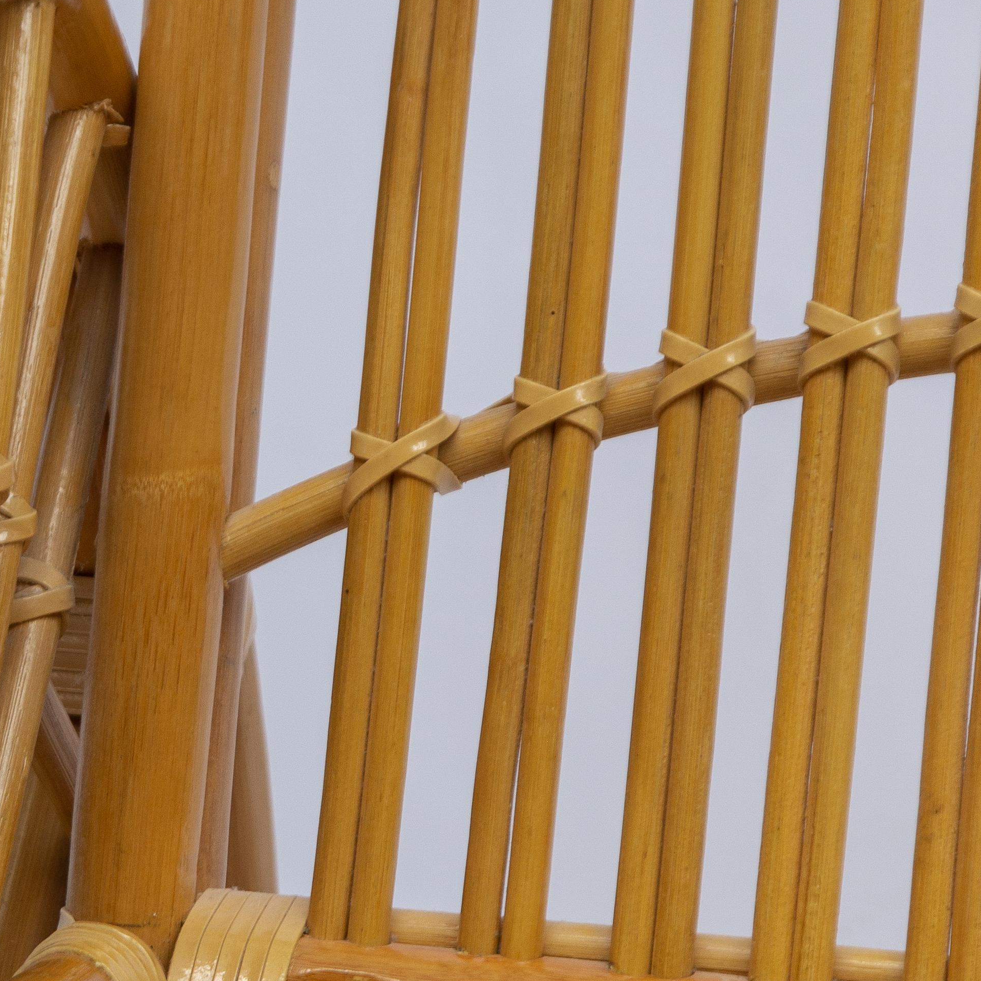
depth of the horizontal rattan rod at (x=488, y=427)
Measure in m.
0.782

